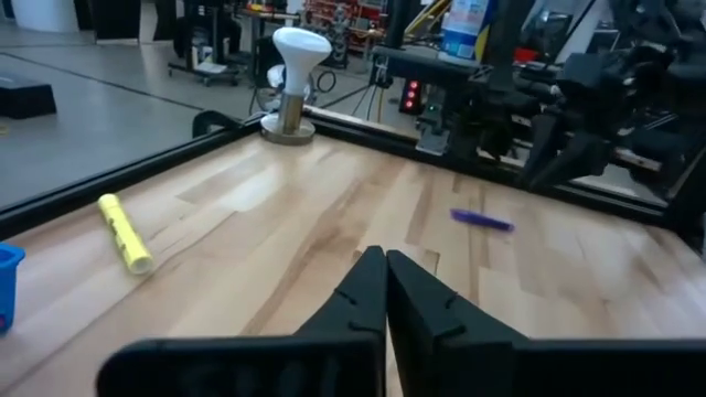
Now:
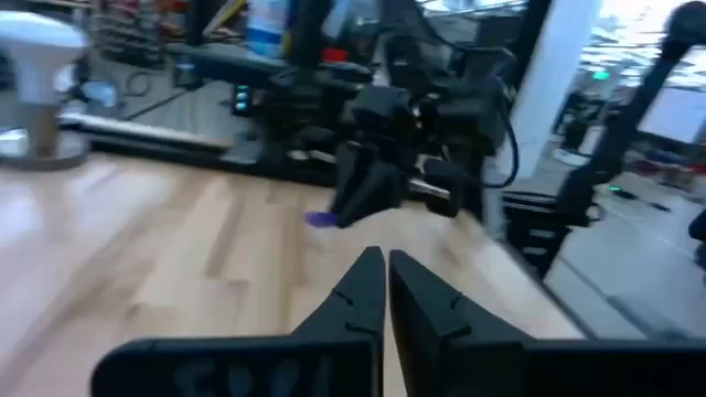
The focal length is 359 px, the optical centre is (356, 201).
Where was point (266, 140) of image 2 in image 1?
[453, 135]
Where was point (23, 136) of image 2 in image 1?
[276, 118]
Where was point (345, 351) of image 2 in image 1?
on the gripper
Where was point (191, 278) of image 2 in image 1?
[395, 241]
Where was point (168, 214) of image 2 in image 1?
[373, 189]
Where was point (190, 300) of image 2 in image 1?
hidden
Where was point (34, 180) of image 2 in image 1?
[283, 151]
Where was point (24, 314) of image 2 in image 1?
[292, 241]
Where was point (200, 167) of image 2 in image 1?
[393, 153]
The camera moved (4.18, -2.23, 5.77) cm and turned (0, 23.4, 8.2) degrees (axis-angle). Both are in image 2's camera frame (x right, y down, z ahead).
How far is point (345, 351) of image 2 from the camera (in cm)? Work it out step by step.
In image 1: it moves with the camera, so can't triangulate
Estimated depth ≈ 3.6 cm
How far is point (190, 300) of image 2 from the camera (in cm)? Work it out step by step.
In image 1: hidden, so can't triangulate
Estimated depth ≈ 31.4 cm
